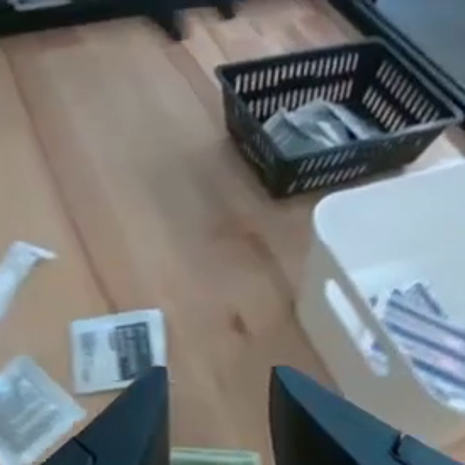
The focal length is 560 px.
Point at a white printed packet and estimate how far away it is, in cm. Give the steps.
Position in the image: (119, 340)
Edges: (73, 357), (165, 344)
Apparent size = √((165 - 73)² + (357 - 344)²) = 93 px
Physical size ≈ 5.5 cm
Distance = focal length × physical size / apparent size = 560 × 5.5 / 93 = 33.1 cm
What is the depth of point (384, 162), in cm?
41.7
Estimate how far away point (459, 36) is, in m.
2.224
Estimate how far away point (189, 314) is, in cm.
35.0
